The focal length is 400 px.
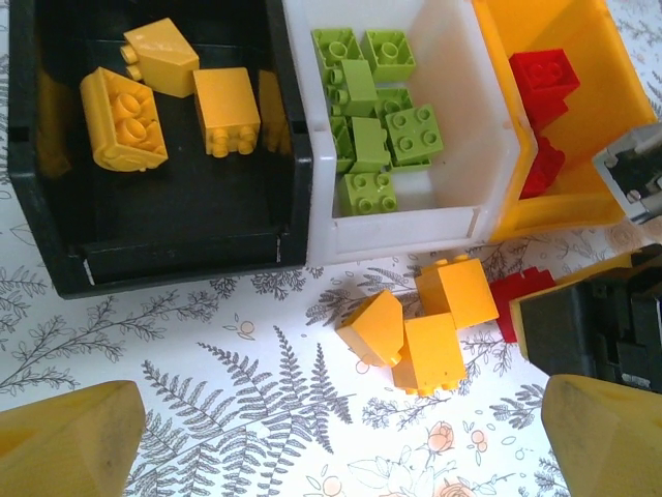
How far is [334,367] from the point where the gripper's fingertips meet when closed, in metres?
0.152

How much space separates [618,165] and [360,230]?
0.413 feet

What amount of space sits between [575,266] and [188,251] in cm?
28.6

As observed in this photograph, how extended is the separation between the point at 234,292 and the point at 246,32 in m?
0.162

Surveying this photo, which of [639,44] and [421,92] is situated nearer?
[421,92]

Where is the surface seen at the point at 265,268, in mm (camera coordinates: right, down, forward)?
(-37, 10, 214)

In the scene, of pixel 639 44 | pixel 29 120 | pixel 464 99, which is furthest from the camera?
pixel 639 44

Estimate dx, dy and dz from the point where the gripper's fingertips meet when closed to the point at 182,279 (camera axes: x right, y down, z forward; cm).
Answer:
(-7.7, -1.9, 10.6)

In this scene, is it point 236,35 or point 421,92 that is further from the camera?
point 421,92

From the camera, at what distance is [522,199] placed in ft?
0.903

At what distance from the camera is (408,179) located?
29.0 cm

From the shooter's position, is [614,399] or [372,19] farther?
[372,19]

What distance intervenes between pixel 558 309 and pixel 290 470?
0.541 ft

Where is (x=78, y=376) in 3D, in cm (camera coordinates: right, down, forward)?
(-13.1, 6.5, 20.4)

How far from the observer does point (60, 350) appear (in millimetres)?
205

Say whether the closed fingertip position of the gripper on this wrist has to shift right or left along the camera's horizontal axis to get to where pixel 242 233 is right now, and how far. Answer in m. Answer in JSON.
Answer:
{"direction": "left", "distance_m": 0.048}

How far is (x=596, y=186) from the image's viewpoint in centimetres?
30.4

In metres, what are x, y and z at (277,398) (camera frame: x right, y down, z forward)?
(-0.032, 0.084, 0.227)

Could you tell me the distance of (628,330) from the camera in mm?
175

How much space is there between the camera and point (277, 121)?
0.677ft

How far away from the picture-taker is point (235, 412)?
0.219m

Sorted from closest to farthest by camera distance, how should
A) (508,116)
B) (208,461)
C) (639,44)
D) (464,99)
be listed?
1. (208,461)
2. (508,116)
3. (464,99)
4. (639,44)

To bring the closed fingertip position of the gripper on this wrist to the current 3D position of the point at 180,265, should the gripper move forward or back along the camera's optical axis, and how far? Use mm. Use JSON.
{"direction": "forward", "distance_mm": 106}

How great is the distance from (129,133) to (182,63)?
0.173 feet

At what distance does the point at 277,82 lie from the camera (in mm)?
197

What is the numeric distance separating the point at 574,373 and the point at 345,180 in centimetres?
16.4

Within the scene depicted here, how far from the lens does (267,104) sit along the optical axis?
8.71 inches
